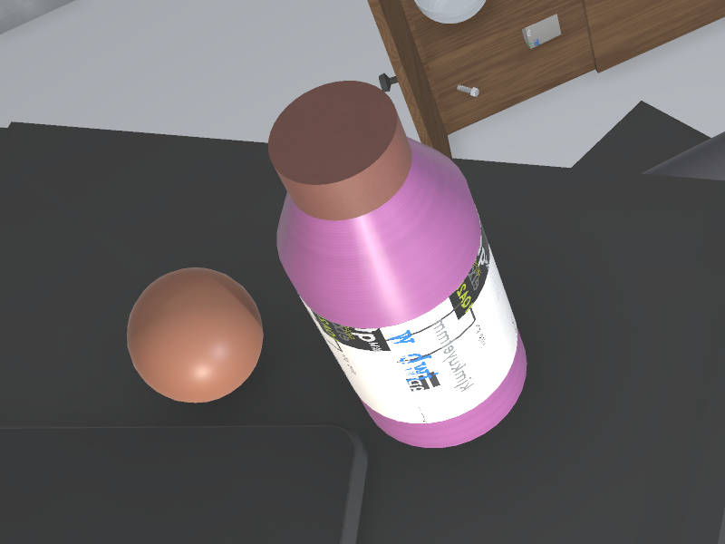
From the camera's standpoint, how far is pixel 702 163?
24.43 inches

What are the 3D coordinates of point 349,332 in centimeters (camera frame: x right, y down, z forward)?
(-0.3, 1.5, 30.0)

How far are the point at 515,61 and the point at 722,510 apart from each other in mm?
2068

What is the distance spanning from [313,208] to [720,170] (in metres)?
0.389

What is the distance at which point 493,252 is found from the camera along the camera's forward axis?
37.7 cm

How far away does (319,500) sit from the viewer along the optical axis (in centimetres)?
33.7

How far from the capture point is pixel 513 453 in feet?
1.107

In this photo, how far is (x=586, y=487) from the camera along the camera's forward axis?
32.6 cm

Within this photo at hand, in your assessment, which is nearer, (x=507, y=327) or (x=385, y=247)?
(x=385, y=247)

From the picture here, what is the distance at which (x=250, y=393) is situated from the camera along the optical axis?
373mm

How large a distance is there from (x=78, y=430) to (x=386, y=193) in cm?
14.9

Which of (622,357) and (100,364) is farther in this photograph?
(100,364)

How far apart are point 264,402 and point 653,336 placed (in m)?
0.115

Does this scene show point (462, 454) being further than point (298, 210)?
Yes

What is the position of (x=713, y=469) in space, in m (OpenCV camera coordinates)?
(0.090, 0.051, 0.318)

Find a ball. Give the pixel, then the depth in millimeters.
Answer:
[195, 335], 346 millimeters

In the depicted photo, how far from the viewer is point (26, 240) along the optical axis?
0.438 m

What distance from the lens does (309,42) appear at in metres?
2.538
